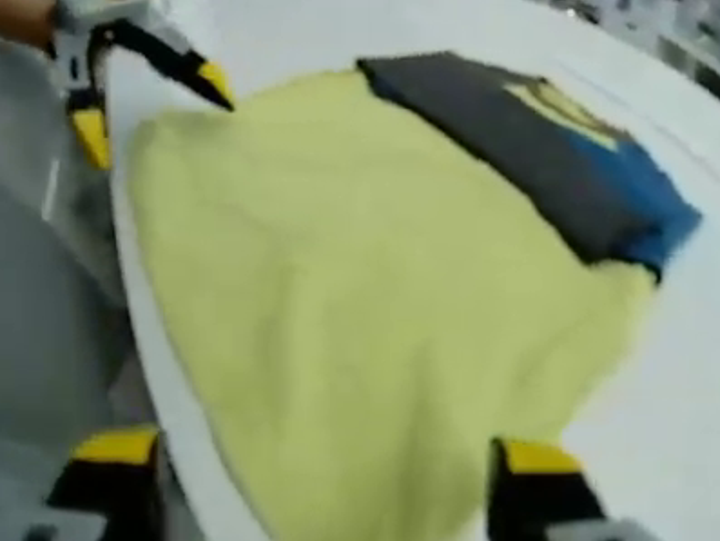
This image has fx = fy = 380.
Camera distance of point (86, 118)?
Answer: 20.7 centimeters
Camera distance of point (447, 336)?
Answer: 17.2 centimeters
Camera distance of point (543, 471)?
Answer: 8.4 centimeters
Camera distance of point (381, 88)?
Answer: 32.7 centimeters
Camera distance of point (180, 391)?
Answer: 14.9 centimeters
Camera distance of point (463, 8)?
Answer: 67.5 centimeters
